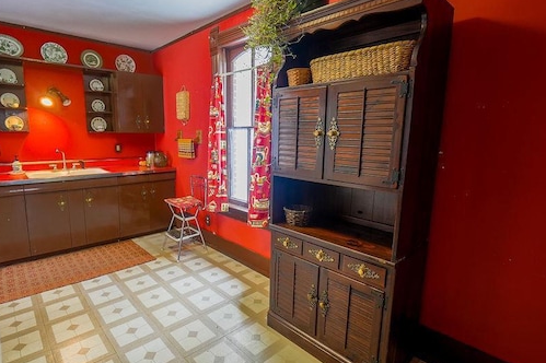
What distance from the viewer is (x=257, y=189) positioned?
2.64 meters

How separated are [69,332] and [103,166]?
258 cm

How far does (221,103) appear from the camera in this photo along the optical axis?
10.2 ft

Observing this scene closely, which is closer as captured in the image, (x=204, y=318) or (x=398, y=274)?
(x=398, y=274)

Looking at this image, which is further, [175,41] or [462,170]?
[175,41]

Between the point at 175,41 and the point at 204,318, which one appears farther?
the point at 175,41

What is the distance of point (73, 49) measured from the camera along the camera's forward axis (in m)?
3.60

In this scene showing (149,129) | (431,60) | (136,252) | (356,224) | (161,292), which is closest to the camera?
(431,60)

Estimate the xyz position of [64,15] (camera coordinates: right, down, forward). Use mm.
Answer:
(-2243, -1771, 2946)

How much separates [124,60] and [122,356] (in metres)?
3.84

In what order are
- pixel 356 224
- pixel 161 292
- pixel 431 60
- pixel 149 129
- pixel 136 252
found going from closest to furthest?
1. pixel 431 60
2. pixel 356 224
3. pixel 161 292
4. pixel 136 252
5. pixel 149 129

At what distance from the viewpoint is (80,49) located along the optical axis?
12.0 feet

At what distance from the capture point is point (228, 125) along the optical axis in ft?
10.8

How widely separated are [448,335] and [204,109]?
308cm

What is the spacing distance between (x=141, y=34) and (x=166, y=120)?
3.80 feet

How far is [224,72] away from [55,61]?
2196 millimetres

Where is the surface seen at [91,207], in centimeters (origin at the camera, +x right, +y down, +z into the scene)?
(-221, 31, 336)

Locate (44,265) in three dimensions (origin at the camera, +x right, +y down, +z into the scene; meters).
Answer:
(-2.49, 0.91, 2.96)

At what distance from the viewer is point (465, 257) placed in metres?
1.84

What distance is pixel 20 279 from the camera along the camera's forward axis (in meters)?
2.65

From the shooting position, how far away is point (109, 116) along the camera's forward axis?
13.0ft

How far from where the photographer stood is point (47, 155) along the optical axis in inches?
138

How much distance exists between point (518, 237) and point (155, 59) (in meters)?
4.53
